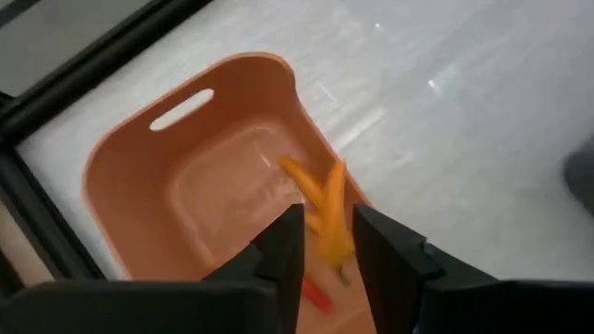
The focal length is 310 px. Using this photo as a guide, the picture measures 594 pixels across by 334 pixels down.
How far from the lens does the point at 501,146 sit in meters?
0.255

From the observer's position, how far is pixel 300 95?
0.874 feet

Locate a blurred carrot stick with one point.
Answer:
(320, 209)

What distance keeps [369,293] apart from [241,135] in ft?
0.636

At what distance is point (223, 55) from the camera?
274 mm

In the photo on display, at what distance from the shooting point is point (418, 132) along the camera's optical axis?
259mm

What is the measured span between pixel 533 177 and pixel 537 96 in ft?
0.236

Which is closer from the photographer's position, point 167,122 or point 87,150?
point 167,122

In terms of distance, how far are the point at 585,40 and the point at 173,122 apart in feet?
1.165

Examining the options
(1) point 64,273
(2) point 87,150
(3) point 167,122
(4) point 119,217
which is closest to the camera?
(4) point 119,217

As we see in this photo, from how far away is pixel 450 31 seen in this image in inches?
10.74

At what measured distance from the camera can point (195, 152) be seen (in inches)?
9.94

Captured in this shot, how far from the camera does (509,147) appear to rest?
25.5cm

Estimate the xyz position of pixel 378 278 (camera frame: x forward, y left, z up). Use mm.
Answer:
(80, -22, -29)

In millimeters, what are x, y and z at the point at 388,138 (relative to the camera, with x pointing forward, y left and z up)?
(258, -77, 24)

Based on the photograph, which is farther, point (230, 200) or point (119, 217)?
point (230, 200)

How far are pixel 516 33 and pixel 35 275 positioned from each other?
463 millimetres

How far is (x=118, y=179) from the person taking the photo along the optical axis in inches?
7.79
